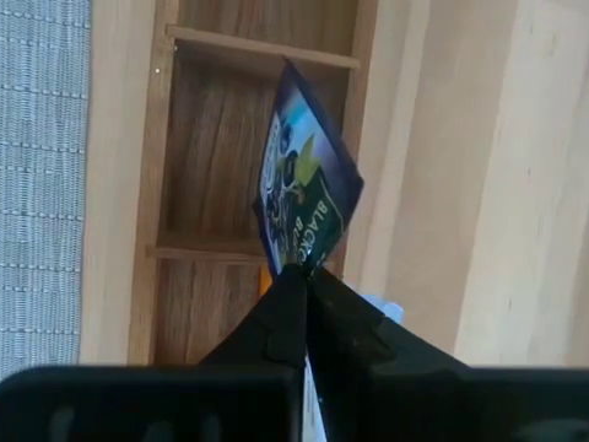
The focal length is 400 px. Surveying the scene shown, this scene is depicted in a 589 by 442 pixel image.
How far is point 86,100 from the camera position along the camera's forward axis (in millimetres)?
168

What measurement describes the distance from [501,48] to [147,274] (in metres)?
0.209

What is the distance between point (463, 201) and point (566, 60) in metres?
0.095

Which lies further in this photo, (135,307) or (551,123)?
(551,123)

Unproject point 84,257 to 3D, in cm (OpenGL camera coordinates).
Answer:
(-9.6, -1.7, -17.4)

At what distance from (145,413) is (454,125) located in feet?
0.707

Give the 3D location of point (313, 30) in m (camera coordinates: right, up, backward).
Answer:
(0.009, 0.091, -0.190)

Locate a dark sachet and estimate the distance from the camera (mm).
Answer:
[307, 184], 106 mm

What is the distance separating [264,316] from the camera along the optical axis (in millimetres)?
73

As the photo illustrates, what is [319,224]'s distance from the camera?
0.100m

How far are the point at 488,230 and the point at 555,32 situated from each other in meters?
0.110

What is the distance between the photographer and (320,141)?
102 mm

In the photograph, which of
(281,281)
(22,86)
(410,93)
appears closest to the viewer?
(281,281)

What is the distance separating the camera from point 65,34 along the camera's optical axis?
16.3 cm

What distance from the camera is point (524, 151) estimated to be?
0.227 meters

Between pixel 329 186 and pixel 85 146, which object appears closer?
pixel 329 186

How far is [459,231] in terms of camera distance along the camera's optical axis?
22.2cm

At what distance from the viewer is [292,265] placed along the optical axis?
0.105 meters
